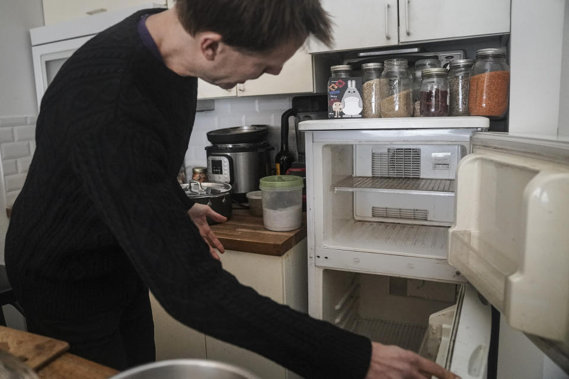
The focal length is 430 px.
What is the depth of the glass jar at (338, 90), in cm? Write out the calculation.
Edge pixels: (341, 64), (332, 118)
True size ~ 19.9 cm
Size in the image = sqrt((341 - 332)**2 + (118 - 64)**2) = 55 px
Distance from the camera = focal length * true size / size in the image = 430 * 19.9 / 55 = 155.6 cm
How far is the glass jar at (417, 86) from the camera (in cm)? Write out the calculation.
Edge pixels: (437, 58), (413, 115)
True size ~ 23.0 cm
Size in the image = sqrt((437 - 413)**2 + (115 - 58)**2) = 62 px
Distance from the camera = focal length * true size / size in the image = 430 * 23.0 / 62 = 159.5 cm
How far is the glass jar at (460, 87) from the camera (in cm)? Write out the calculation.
Edge pixels: (461, 59), (456, 116)
True size ~ 19.7 cm
Size in the image = sqrt((461 - 456)**2 + (116 - 59)**2) = 57 px
Distance from the camera = focal length * true size / size in the image = 430 * 19.7 / 57 = 148.6 cm
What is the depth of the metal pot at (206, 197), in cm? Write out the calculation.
Edge pixels: (181, 184), (232, 209)
True size ~ 24.6 cm
Size in the image = sqrt((232 - 181)**2 + (209 - 184)**2) = 57 px
Distance from the camera = focal length * true size / size in the image = 430 * 24.6 / 57 = 185.6 cm
